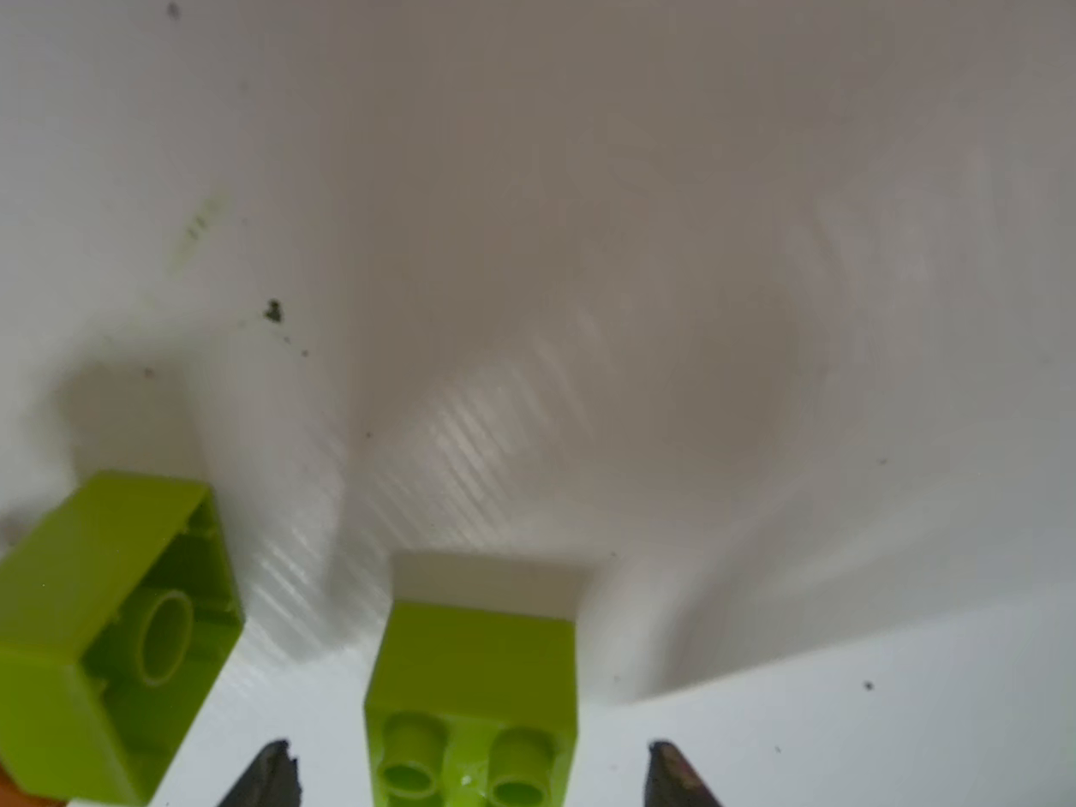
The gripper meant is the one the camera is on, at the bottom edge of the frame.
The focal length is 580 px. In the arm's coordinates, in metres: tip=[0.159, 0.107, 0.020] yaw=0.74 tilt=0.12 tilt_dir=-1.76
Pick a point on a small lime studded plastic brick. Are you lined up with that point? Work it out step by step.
Small lime studded plastic brick: at (471, 716)
Spot straight below the gripper: (469, 786)
Error right in the picture ≈ 0.000 m
Error up in the picture ≈ 0.018 m
Picture right, in the arm's axes = (cos(yaw), sin(yaw)) = (cos(0.74), sin(0.74)) = (0.738, 0.674)
Picture up, in the arm's axes = (-sin(yaw), cos(yaw)) = (-0.674, 0.738)
Move = error right × picture right + error up × picture up = 0.000 × (0.738, 0.674) + 0.018 × (-0.674, 0.738) = (-0.012, 0.013) m
Goal = tip + move = (0.159, 0.107) + (-0.012, 0.013) = (0.147, 0.120) m
Length of the move = √((-0.012)² + 0.013²) = 0.018 m
Lined up (within 0.02 m)? 0.018 < 0.02, so yes
